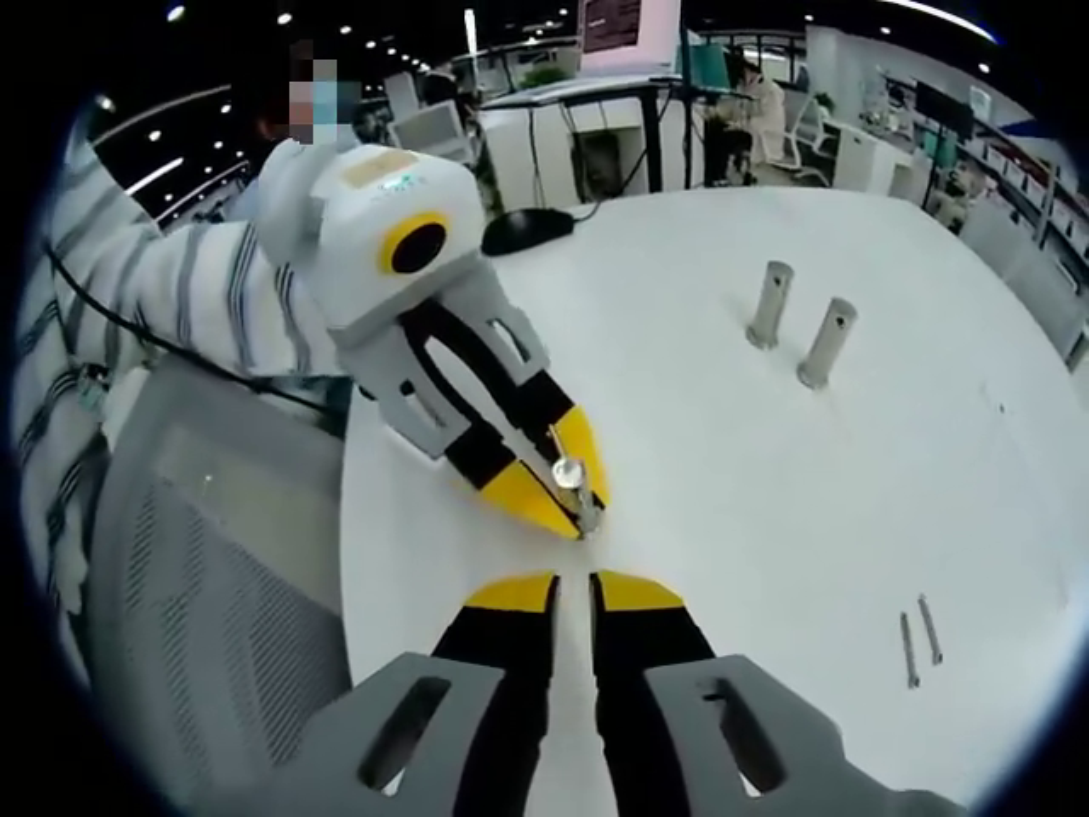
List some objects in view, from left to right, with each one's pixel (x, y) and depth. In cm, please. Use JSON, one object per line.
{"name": "white office chair", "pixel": [436, 130], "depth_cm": 167.7}
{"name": "black computer mouse", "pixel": [519, 230], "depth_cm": 36.0}
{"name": "metal cylinder", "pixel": [761, 332], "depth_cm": 22.9}
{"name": "metal cylinder", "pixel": [841, 315], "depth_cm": 16.0}

